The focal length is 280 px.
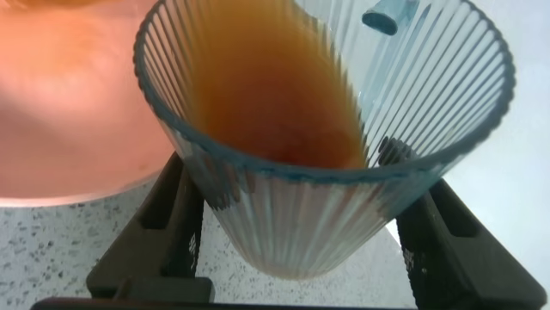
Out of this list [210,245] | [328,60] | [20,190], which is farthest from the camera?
[210,245]

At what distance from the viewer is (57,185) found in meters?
0.105

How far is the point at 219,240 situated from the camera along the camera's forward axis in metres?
0.234

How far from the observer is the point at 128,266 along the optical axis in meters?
0.068

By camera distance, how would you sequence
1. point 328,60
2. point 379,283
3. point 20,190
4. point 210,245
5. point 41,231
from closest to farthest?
point 20,190, point 328,60, point 41,231, point 210,245, point 379,283

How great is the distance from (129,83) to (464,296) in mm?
180

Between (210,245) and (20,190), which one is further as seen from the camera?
(210,245)

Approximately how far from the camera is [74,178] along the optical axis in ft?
0.370

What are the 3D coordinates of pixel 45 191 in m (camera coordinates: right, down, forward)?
(-0.083, 0.012, 0.100)

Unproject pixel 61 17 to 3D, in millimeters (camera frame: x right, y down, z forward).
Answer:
(-111, -73, 144)

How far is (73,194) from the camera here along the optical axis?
0.102 meters

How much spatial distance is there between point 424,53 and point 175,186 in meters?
0.098

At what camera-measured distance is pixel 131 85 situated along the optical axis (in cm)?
16.3

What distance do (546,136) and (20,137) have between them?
18.29 inches

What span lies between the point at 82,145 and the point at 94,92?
38mm

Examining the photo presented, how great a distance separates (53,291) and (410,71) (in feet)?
0.700

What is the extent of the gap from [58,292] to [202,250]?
3.67 inches

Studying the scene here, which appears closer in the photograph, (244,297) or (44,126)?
(44,126)

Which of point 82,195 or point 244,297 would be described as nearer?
point 82,195

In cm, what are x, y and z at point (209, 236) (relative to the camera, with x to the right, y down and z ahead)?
(-5.2, 6.4, 22.7)

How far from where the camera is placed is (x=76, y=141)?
0.446 ft

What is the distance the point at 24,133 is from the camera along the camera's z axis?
0.126 meters

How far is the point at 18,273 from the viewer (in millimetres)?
146
